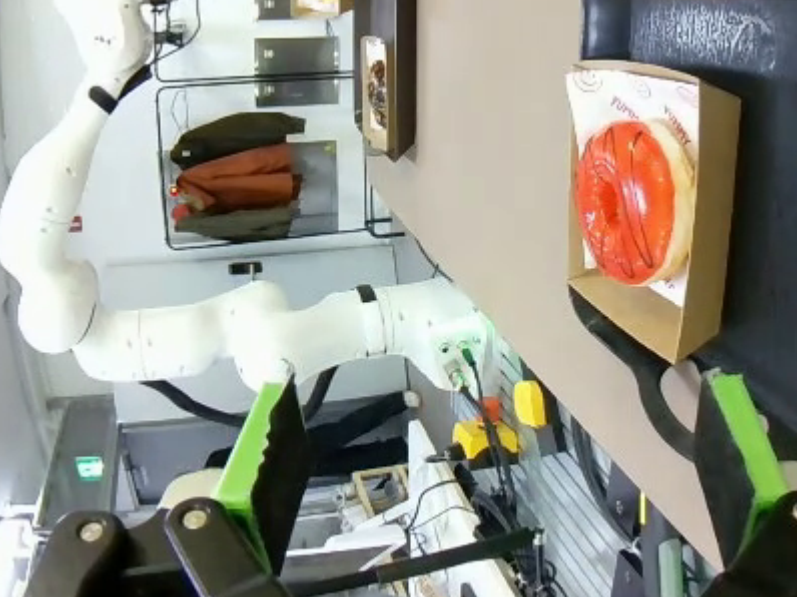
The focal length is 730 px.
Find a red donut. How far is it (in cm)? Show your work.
Location: (635, 187)
Edge pixels: (634, 123), (634, 285)
Size in the image = 285 - 123 = 162 px
True size ≈ 8.8 cm
Depth = focal length * true size / size in the image = 730 * 8.8 / 162 = 39.7 cm
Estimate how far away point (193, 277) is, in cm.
417.8
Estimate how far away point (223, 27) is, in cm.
386.3
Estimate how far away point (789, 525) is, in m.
0.09
